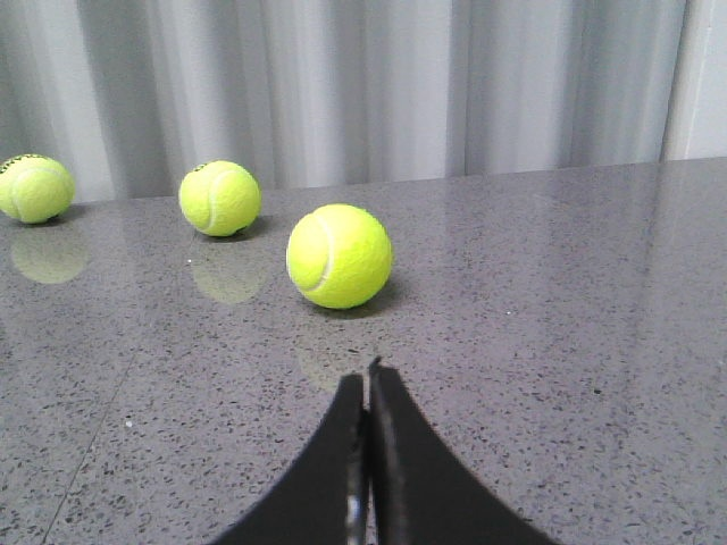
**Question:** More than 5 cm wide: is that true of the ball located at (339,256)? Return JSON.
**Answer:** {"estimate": true}

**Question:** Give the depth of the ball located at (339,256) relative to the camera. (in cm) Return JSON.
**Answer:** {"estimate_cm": 32.4}

